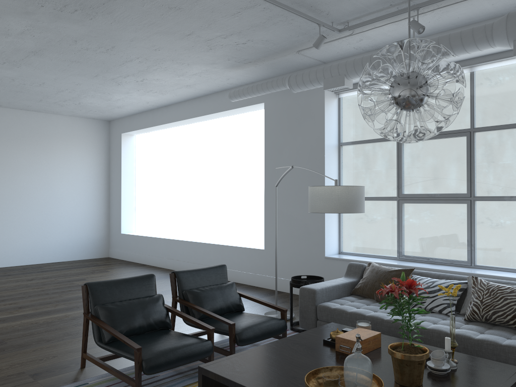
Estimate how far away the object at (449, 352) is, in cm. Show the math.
Edge pixels: (445, 336), (453, 369)
True size ≈ 19.4 cm
Apparent size = √((453 - 445)² + (369 - 336)²) = 34 px
Focal length ≈ 450 px
Distance = focal length · true size / apparent size = 450 · 19.4 / 34 = 256.8 cm
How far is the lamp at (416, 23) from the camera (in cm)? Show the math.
Edge pixels: (417, 9), (424, 30)
True size ≈ 20.1 cm
Apparent size = √((424 - 417)² + (30 - 9)²) = 22 px
Distance = focal length · true size / apparent size = 450 · 20.1 / 22 = 411.1 cm
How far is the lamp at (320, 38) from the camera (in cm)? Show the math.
Edge pixels: (320, 24), (314, 47)
True size ≈ 23.9 cm
Apparent size = √((320 - 314)² + (47 - 24)²) = 24 px
Distance = focal length · true size / apparent size = 450 · 23.9 / 24 = 448.1 cm
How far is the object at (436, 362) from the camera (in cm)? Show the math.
Edge pixels: (438, 349), (438, 374)
True size ≈ 14.1 cm
Apparent size = 374 - 349 = 25 px
Distance = focal length · true size / apparent size = 450 · 14.1 / 25 = 253.8 cm
